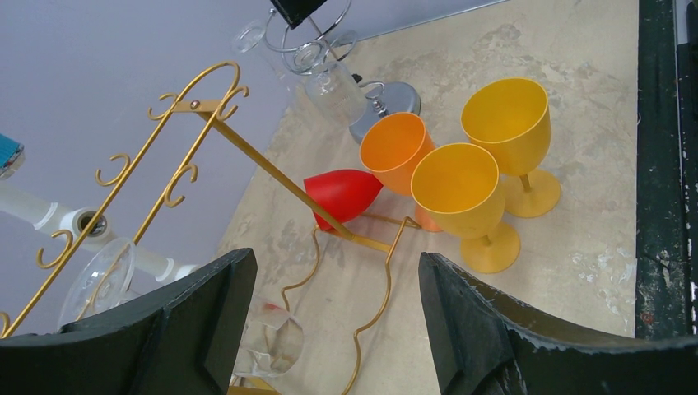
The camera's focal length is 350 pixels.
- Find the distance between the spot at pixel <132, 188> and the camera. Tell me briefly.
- 62.0 centimeters or so.
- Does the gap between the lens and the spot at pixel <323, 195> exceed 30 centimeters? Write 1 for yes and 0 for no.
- 1
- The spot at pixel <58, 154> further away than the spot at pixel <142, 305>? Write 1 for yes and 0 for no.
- 1
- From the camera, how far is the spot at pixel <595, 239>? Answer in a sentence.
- I'd estimate 39.8 centimeters.
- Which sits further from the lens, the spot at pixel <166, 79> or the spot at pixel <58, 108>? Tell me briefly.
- Farther: the spot at pixel <166, 79>
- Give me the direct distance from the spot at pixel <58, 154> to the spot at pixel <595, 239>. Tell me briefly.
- About 75.2 centimeters.
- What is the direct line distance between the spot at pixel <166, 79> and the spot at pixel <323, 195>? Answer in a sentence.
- The distance is about 41.4 centimeters.
